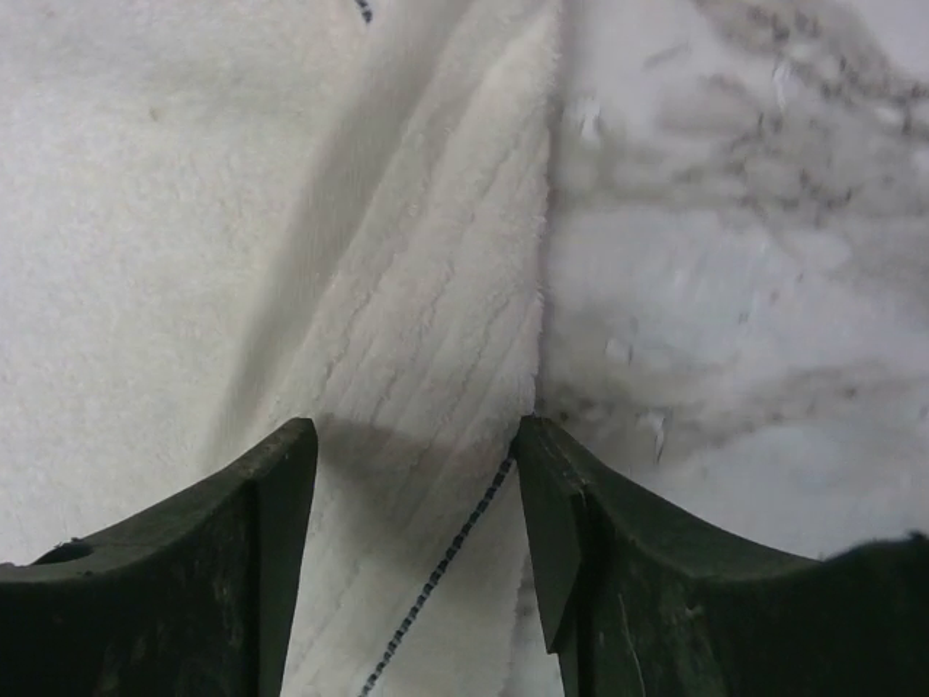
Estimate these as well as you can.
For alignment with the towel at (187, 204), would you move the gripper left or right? left
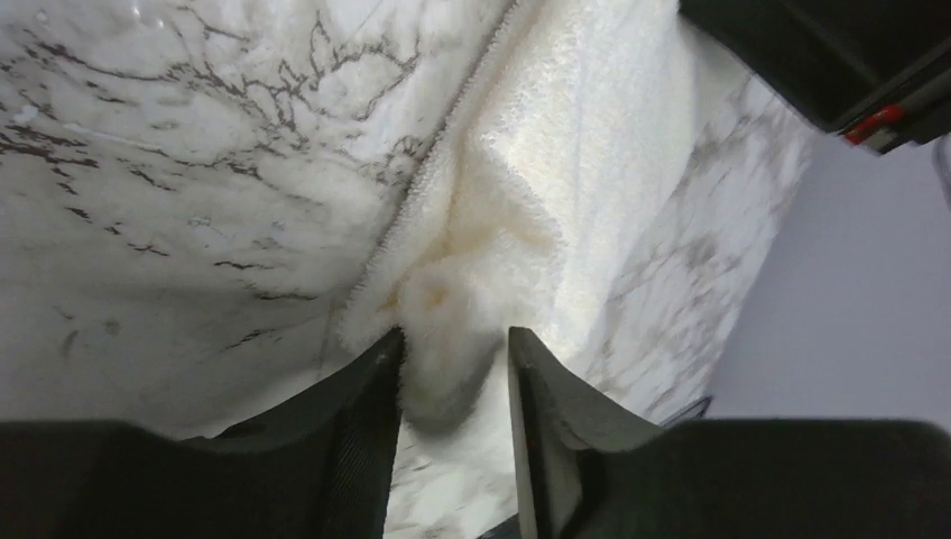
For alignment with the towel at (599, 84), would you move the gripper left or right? right
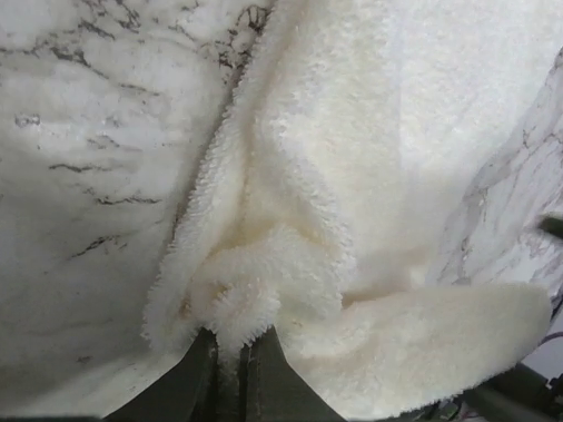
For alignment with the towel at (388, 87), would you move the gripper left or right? right
